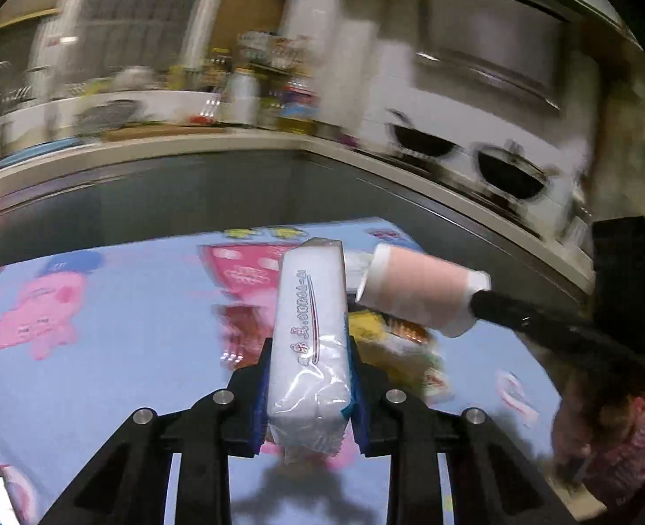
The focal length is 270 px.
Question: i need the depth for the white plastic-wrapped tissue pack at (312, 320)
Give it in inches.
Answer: 4.3 inches.

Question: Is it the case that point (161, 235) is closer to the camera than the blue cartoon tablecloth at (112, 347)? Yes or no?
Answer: No.

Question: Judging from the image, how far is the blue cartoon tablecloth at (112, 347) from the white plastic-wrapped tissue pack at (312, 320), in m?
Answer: 0.251 meters.

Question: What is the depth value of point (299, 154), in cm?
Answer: 100.4 centimeters.

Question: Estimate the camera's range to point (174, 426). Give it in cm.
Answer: 6.1 centimeters.

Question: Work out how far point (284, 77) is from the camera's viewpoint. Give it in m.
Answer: 1.081 meters.

